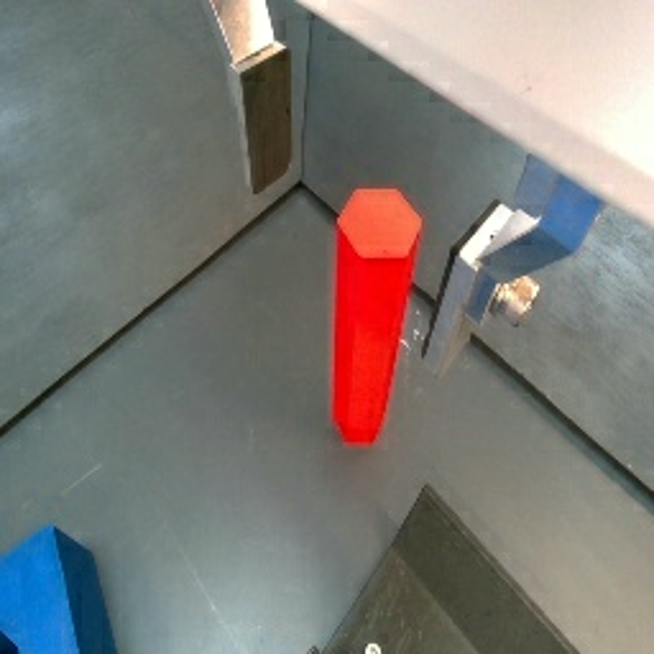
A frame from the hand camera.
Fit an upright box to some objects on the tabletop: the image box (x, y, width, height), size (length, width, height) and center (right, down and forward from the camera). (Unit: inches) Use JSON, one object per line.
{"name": "red hexagonal prism", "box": [332, 189, 90, 256], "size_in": [1.6, 1.5, 5.9], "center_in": [0.9, 0.4, 9.9]}

